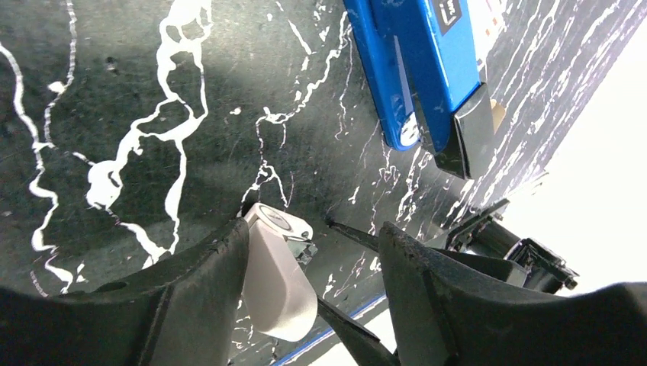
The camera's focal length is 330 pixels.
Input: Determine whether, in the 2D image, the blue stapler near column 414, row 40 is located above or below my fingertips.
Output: above
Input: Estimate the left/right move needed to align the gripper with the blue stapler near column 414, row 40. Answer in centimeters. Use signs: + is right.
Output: 4.3
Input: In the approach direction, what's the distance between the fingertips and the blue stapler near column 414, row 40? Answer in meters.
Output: 0.051
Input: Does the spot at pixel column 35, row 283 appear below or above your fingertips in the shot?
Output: below
